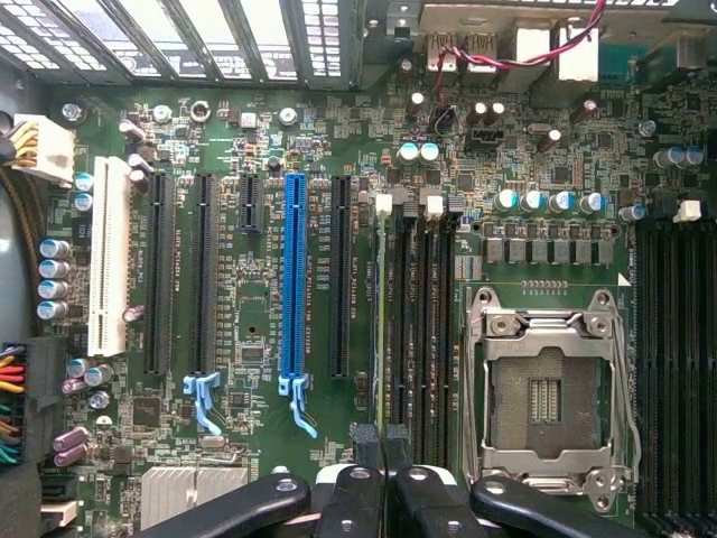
the CPU socket located at (546,387) depth value - 206 mm
range point (654,401) to the CPU socket located at (546,387) - 53 mm
sensor-to-point (654,401) distance - 207 mm
estimated depth of point (56,386) - 192 mm
camera-to-point (363,363) distance - 206 mm
depth reading for point (649,519) - 201 mm
depth of point (239,165) - 208 mm
